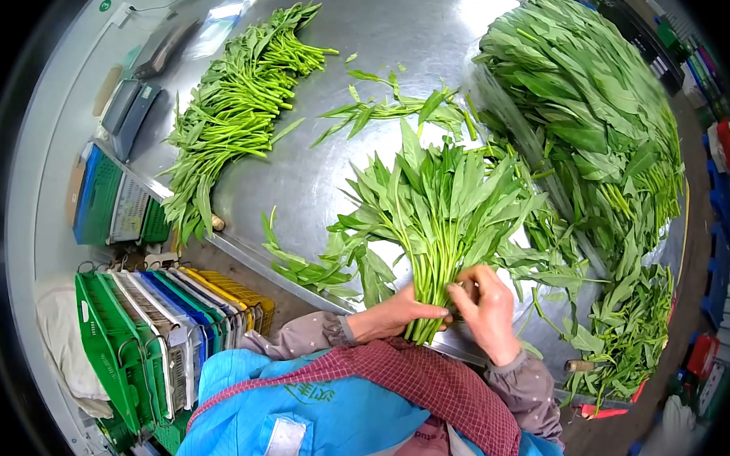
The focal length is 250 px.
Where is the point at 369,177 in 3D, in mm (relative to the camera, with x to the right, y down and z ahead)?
(8, -91, 452)

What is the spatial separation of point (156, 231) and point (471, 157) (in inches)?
77.42

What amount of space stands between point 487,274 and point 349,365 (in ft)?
0.630

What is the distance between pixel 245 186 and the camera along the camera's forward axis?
536 millimetres

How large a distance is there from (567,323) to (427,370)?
36.7 centimetres

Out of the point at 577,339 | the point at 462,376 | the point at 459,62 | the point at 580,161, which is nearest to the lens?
the point at 462,376

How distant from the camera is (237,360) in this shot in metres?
0.246

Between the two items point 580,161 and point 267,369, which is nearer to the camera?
point 267,369

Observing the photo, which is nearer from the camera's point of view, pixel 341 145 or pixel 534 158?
pixel 534 158

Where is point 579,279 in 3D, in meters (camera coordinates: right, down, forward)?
(0.432, 0.098, 0.368)

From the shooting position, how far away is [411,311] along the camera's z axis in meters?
0.324

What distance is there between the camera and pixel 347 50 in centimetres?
51.5

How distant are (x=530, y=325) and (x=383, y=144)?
465 millimetres

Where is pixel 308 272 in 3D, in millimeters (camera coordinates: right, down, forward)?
(-109, 86, 480)

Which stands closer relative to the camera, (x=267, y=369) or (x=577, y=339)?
(x=267, y=369)

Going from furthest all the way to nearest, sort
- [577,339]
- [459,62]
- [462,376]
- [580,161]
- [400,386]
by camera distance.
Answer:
1. [459,62]
2. [577,339]
3. [580,161]
4. [462,376]
5. [400,386]

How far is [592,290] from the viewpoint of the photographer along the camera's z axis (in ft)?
1.196

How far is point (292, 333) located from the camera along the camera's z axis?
308mm

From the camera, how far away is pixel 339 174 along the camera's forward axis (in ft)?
1.591

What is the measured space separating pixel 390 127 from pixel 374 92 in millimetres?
94

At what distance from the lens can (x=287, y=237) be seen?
0.497 m

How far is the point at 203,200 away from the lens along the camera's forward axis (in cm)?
49.6

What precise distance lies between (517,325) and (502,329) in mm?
192
